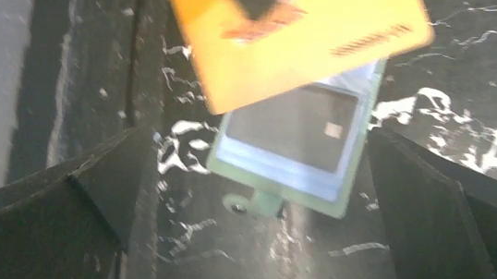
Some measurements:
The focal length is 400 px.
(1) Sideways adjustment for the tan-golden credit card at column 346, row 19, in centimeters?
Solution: 3 cm to the right.
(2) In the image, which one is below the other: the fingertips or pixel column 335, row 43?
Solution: The fingertips.
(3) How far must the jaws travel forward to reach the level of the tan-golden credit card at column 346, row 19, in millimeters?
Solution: 14 mm.
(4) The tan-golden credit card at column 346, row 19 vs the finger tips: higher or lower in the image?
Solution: Higher.
